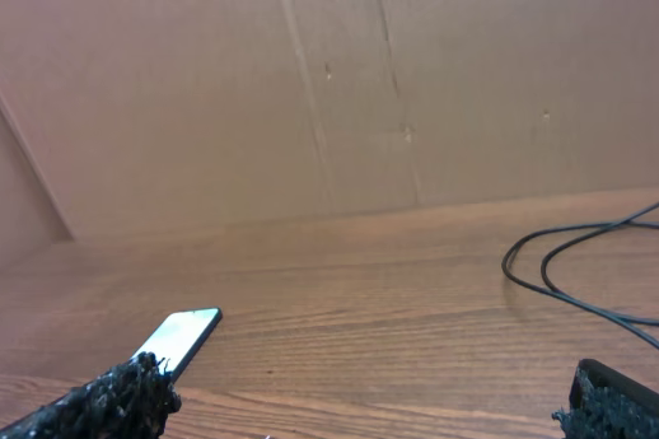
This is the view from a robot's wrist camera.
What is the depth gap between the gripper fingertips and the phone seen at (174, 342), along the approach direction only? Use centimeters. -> 28.9 cm
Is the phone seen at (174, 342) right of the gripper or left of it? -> Left
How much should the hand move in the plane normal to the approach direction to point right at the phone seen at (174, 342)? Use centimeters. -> 22.3 cm left; 23.6 cm down
